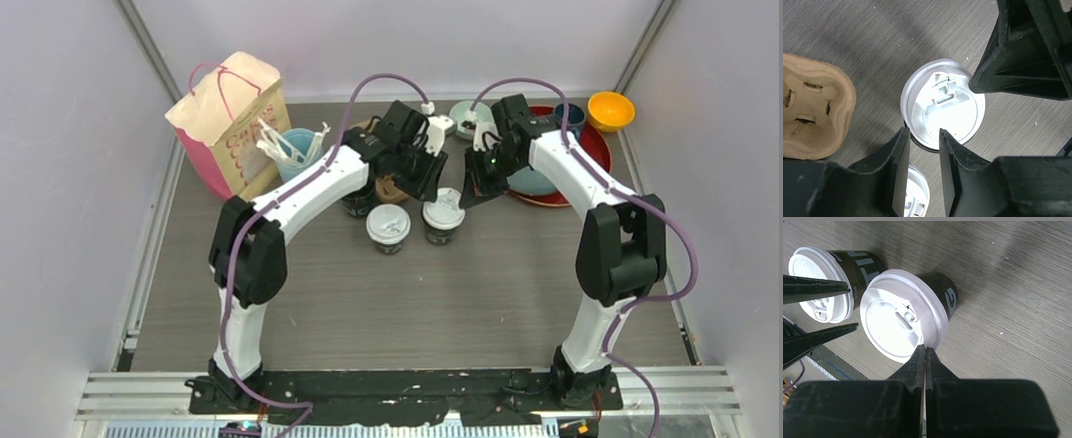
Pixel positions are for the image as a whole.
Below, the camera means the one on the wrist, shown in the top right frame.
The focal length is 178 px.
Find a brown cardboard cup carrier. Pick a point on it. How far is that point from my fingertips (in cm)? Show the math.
Where the fingertips would meet: at (924, 131), depth ~ 14.9 cm
Brown cardboard cup carrier: at (810, 113), depth ~ 22.1 cm
Forward = object depth - fingertip depth = 22.1 - 14.9 = 7.2 cm
Right of the fingertips ~ -14.4 cm
Down from the fingertips ~ -1.3 cm
Distance = sqrt(forward**2 + right**2 + down**2) = sqrt(7.2**2 + (-14.4)**2 + (-1.3)**2) = 16.2 cm
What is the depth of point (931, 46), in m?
0.265
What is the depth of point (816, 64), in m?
0.178
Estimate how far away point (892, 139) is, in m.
0.113
